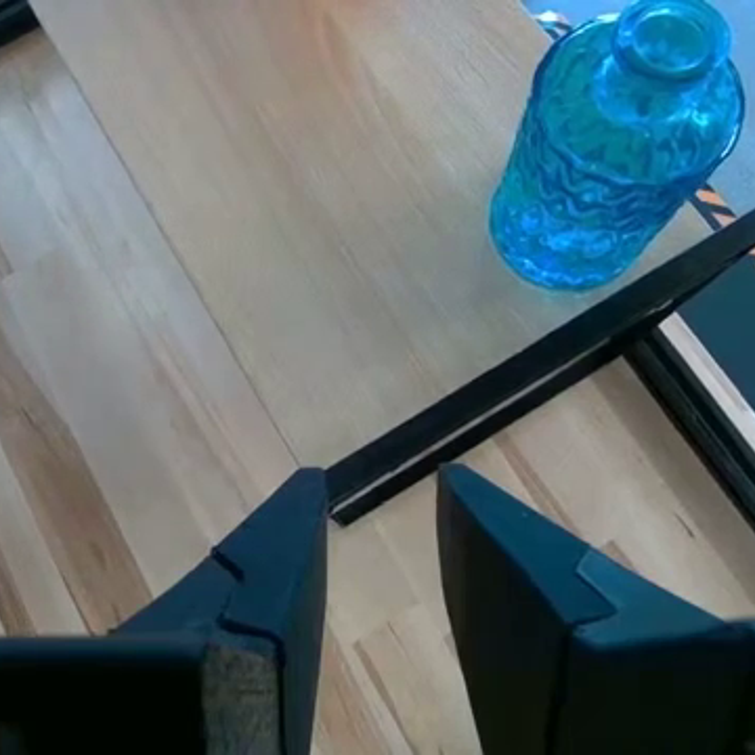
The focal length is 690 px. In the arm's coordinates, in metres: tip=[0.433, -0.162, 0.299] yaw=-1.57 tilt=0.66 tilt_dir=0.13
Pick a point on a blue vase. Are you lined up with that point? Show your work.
Blue vase: pixel (632, 118)
Going straight down, the gripper lands at: (387, 560)
Gap right in the picture ~ 0.072 m
Gap up in the picture ~ 0.112 m
Picture right, in the arm's axes = (cos(yaw), sin(yaw)) = (cos(-1.57), sin(-1.57)) = (0.001, -1.000)
Picture up, in the arm's axes = (-sin(yaw), cos(yaw)) = (1.000, 0.001)
Move = gap right * picture right + gap up * picture up = 0.072 * (0.001, -1.000) + 0.112 * (1.000, 0.001) = (0.112, -0.072) m
New position = tip + move = (0.433, -0.162) + (0.112, -0.072) = (0.545, -0.234) m
Length of the move = sqrt(0.112**2 + (-0.072)**2) = 0.133 m
Lined up (within 0.02 m)? 0.133 >= 0.02, so no
